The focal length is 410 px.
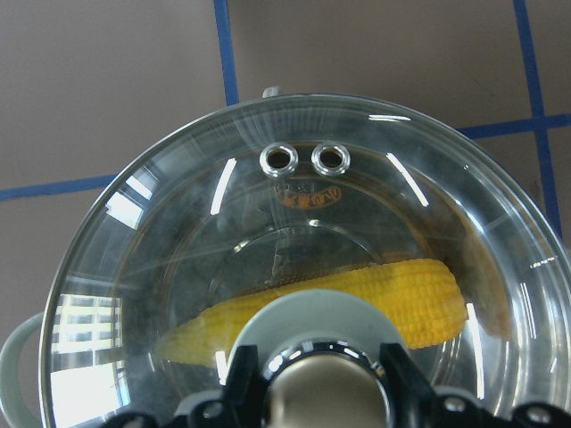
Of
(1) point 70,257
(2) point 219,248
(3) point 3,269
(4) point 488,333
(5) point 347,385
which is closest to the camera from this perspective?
(5) point 347,385

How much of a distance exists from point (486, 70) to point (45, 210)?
0.369 meters

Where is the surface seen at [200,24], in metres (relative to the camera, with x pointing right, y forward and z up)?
(-0.073, 0.331, 0.150)

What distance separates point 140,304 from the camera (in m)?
0.231

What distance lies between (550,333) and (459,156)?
94 millimetres

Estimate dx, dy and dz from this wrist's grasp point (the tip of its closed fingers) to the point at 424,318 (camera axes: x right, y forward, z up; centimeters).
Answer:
(6.3, 6.8, 0.1)

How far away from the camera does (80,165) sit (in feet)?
1.078

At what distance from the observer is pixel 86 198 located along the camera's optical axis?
327 mm

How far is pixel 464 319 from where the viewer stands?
0.752 feet

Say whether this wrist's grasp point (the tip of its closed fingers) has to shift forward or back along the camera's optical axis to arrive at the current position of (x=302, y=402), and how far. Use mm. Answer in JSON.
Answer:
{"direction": "back", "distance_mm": 35}

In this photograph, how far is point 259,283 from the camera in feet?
0.880

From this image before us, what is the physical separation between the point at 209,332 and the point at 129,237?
2.82 inches

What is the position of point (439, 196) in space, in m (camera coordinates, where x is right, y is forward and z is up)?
(0.083, 0.231, 0.008)

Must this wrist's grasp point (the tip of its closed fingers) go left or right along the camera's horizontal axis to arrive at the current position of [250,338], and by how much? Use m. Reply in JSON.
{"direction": "left", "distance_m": 0.026}

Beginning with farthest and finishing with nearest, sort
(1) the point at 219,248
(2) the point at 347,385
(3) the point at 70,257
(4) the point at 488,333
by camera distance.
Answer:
(1) the point at 219,248
(4) the point at 488,333
(3) the point at 70,257
(2) the point at 347,385

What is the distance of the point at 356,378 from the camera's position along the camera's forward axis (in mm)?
128

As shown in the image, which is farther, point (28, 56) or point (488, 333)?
point (28, 56)

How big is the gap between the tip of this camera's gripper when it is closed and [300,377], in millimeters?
34

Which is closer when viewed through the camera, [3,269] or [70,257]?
[70,257]

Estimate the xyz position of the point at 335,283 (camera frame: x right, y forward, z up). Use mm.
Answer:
(26, 236, -41)

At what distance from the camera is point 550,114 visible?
0.325 metres

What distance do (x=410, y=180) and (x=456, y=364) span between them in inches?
4.25

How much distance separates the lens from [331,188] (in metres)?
0.255

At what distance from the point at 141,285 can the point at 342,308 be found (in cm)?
12.6

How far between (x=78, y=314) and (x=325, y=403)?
5.37 inches

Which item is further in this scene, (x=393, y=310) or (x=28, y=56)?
(x=28, y=56)

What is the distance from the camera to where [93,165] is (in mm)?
328
